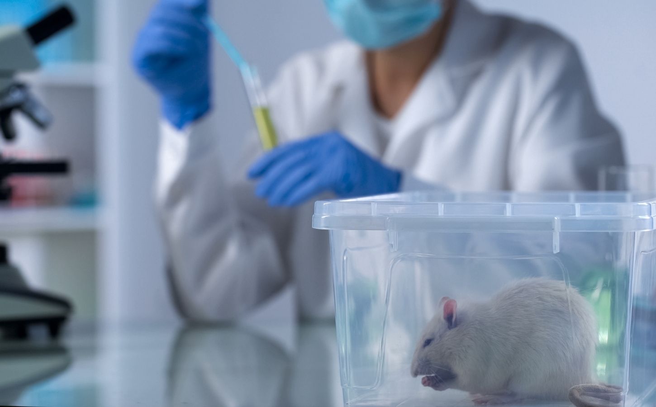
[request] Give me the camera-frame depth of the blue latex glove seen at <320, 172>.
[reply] approx. 1.35 m
